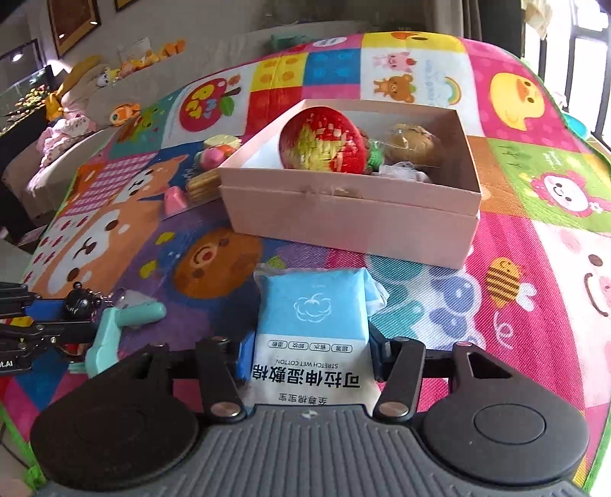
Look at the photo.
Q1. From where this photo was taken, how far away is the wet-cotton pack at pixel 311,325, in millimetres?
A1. Maybe 118 millimetres.

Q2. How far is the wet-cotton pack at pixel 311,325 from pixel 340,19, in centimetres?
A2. My estimate is 124.7 centimetres.

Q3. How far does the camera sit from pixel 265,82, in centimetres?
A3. Around 44.1 centimetres.

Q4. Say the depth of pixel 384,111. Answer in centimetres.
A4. 30.0 centimetres.

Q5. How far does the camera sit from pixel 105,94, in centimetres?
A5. I'd estimate 118.1 centimetres.

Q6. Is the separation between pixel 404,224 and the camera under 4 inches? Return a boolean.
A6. false

